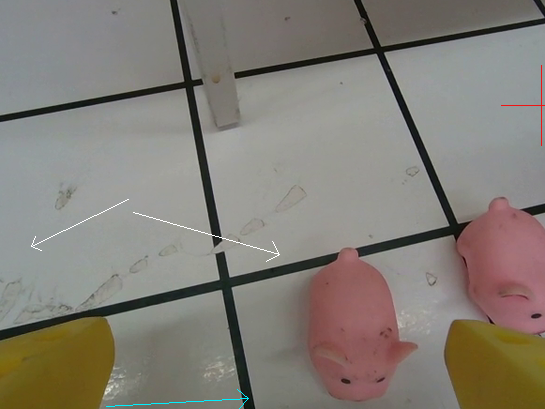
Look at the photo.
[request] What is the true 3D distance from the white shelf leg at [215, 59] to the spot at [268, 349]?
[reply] About 0.109 metres.
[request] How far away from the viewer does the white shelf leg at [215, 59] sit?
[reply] About 0.132 metres.
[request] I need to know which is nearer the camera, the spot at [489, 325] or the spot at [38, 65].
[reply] The spot at [489, 325].
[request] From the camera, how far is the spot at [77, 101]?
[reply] About 0.179 metres.
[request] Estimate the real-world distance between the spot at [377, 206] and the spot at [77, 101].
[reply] About 0.151 metres.
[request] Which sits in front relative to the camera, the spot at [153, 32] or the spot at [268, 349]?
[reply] The spot at [268, 349].
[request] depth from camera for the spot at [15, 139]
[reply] About 0.172 metres.
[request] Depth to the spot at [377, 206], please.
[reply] About 0.162 metres.
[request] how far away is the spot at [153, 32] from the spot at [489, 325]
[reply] About 0.198 metres.
